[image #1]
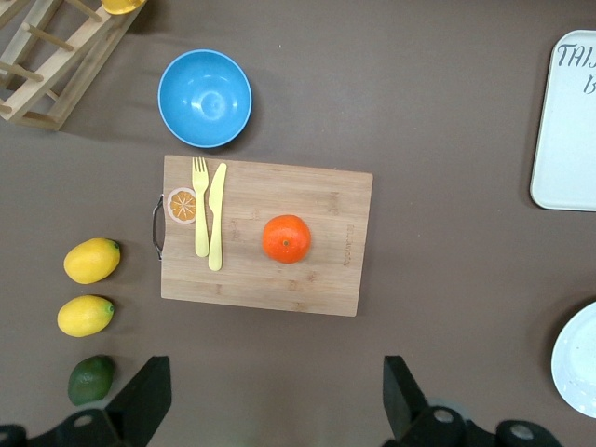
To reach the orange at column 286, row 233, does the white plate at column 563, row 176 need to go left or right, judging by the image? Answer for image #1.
left

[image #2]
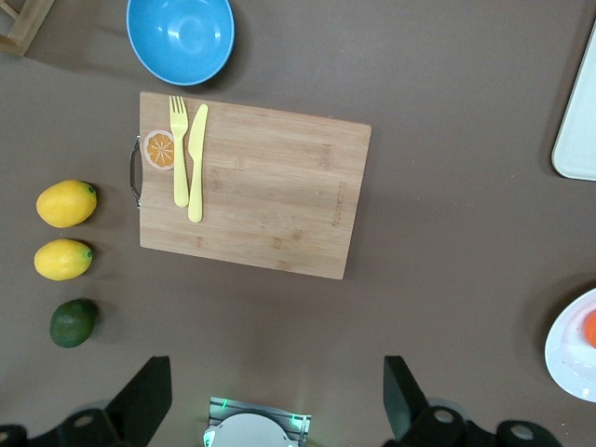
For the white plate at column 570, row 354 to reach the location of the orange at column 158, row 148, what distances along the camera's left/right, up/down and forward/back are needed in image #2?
left: 64.7 centimetres; up: 32.2 centimetres; back: 6.2 centimetres

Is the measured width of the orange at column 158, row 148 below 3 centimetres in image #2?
no

